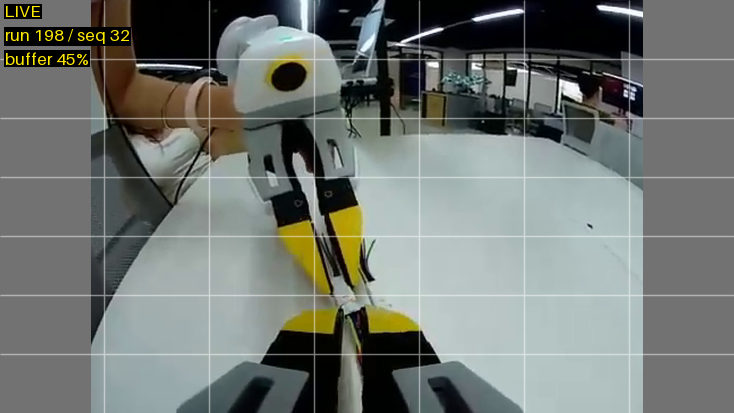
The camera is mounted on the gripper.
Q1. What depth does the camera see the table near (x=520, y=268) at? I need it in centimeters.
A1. 18.6 centimeters

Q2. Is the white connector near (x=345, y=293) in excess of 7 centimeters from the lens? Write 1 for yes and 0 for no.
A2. 1

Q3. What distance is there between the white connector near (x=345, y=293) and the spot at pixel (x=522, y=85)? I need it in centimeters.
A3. 612.4 centimeters

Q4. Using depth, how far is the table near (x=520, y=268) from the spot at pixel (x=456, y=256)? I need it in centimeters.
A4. 6.7 centimeters

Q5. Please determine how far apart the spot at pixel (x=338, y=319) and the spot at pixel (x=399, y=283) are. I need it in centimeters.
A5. 9.4 centimeters

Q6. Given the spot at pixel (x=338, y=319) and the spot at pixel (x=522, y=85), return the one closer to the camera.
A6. the spot at pixel (x=338, y=319)

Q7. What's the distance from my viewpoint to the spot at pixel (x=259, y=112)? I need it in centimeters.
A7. 14.5 centimeters

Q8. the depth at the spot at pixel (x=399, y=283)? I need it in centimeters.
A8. 18.3 centimeters

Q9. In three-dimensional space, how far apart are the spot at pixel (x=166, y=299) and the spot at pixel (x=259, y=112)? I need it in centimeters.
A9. 18.2 centimeters

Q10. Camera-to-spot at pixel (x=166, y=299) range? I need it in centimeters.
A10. 14.2 centimeters

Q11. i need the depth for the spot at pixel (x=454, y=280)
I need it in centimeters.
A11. 18.2 centimeters

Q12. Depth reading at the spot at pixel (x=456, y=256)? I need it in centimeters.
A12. 20.8 centimeters

